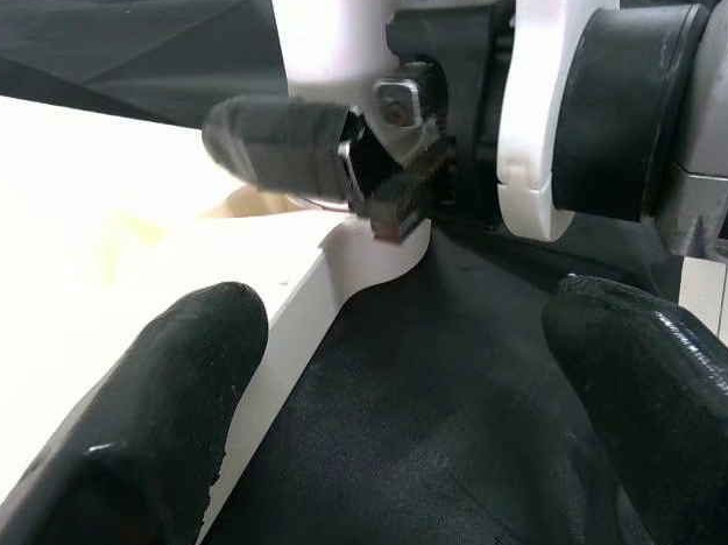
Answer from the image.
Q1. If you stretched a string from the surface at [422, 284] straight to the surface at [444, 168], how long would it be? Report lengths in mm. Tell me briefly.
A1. The Euclidean distance from the surface at [422, 284] to the surface at [444, 168] measures 68 mm.

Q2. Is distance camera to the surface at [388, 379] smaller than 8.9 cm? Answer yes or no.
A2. no

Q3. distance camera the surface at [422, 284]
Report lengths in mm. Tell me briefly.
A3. The distance between the lens and the surface at [422, 284] is 165 mm.

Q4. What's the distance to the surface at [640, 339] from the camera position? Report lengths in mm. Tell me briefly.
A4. The distance from the camera to the surface at [640, 339] is 69 mm.

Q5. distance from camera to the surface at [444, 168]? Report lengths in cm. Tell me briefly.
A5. Looking through the camera, the surface at [444, 168] is about 10.2 cm away.

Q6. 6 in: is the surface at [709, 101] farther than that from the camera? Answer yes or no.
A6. no

